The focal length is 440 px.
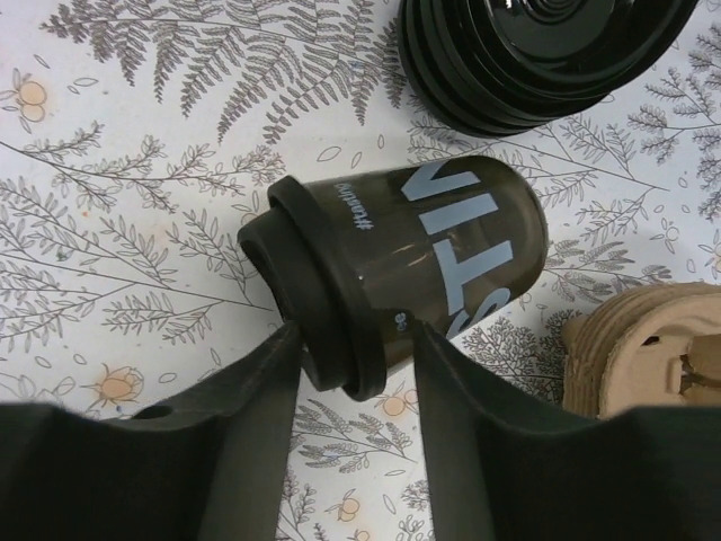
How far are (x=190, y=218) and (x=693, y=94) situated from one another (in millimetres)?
277

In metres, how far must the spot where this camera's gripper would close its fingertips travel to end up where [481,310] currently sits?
0.047

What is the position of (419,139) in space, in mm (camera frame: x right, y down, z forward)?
(29, -68, 219)

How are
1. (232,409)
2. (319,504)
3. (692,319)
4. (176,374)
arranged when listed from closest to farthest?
(232,409) → (692,319) → (176,374) → (319,504)

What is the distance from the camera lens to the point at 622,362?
0.178 meters

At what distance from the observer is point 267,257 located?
133 millimetres

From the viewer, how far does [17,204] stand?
0.191 metres

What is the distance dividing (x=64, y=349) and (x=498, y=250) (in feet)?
0.641

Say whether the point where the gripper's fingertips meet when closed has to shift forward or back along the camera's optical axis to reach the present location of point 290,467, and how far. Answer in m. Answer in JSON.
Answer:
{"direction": "back", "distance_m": 0.041}

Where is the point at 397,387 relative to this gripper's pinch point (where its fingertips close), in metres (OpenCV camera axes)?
(0.020, 0.040, 0.085)

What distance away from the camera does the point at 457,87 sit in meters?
0.172

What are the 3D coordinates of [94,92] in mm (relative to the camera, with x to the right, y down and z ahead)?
(-116, -79, 191)

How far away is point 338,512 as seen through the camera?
237mm

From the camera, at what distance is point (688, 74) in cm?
24.2

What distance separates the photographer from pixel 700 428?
0.111 feet

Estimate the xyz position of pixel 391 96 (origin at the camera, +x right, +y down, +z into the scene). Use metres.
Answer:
(0.015, -0.087, 0.214)

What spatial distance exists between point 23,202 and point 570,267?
270 millimetres

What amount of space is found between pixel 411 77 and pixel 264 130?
2.79 inches

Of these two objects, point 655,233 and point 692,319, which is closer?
point 692,319

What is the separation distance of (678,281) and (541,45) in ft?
0.583

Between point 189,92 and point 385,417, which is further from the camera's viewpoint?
point 385,417

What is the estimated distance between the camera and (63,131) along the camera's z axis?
190 millimetres

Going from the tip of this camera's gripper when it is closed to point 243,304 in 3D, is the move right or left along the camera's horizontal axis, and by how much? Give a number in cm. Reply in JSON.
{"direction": "left", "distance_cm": 5.5}

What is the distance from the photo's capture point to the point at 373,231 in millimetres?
135

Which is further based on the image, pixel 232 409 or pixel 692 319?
pixel 692 319

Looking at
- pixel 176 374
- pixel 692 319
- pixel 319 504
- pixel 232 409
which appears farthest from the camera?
pixel 319 504

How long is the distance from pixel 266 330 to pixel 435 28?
15.0 cm
